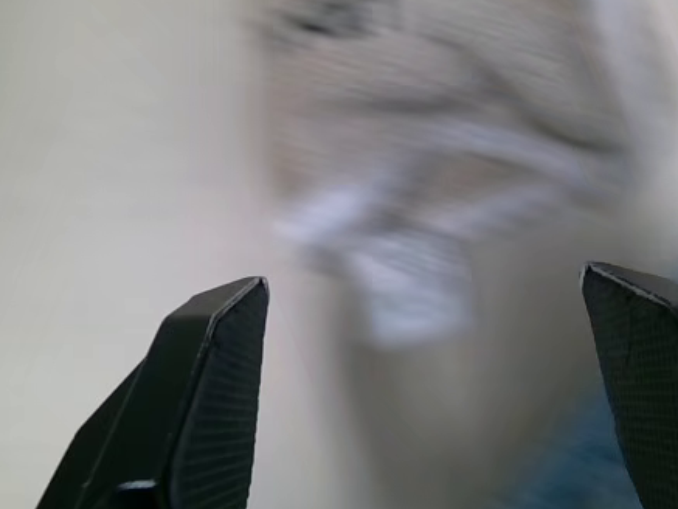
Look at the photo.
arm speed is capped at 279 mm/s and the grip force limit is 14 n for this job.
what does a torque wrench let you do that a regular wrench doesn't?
it lets you tighten a bolt to a specific torque.
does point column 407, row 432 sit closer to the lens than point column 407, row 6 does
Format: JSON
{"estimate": true}
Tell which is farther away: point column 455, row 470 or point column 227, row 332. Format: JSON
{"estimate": "point column 455, row 470"}
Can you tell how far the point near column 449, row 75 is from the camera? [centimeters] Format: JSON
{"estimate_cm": 16.5}
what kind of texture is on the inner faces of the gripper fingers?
they have a dark ribbed texture with lots of fine ridges.
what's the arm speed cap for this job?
the arm speed is capped at 279 mm/s.
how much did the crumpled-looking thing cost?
can't tell that from a photo
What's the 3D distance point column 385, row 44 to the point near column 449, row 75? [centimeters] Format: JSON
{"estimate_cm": 1.9}
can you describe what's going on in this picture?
two black gripper fingers are open at the bottom of the view, over a pale surface. beyond them is a blurry, crumpled-looking greyish-beige and whitish thing, and there's a patch of blue in the lower right.
